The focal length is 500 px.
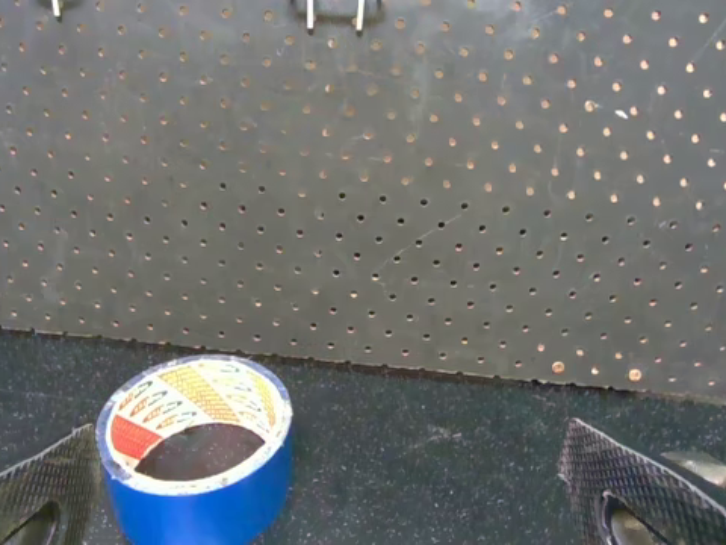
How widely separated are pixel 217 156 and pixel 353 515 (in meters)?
0.23

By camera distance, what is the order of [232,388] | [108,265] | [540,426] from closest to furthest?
[232,388] → [540,426] → [108,265]

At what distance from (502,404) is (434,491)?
87mm

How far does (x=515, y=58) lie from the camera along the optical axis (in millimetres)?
290

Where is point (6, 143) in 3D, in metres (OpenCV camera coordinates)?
(-0.239, -0.087, 0.316)

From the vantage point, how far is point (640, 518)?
0.08 meters

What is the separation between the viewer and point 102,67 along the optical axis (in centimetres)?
29.9

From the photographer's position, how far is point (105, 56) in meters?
0.30

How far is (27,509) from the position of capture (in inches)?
2.78

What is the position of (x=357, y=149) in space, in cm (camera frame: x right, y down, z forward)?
(-0.4, -7.6, 30.8)

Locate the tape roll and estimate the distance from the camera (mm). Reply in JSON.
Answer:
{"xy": [198, 447], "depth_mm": 276}

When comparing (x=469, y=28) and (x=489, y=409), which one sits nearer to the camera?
(x=469, y=28)

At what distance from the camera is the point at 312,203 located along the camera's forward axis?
0.32 meters

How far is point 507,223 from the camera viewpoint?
31.8 cm

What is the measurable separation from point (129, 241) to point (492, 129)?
9.81 inches

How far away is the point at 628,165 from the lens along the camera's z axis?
0.30 m

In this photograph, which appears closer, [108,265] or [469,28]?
[469,28]

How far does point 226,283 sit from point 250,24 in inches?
6.46
